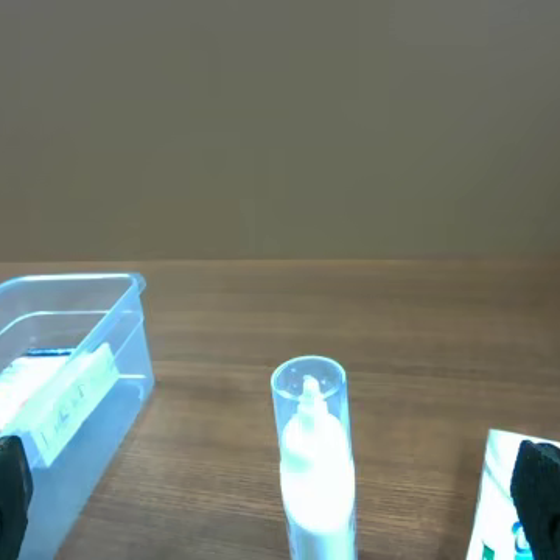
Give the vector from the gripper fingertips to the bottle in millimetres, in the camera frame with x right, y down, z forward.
9, 4, 99
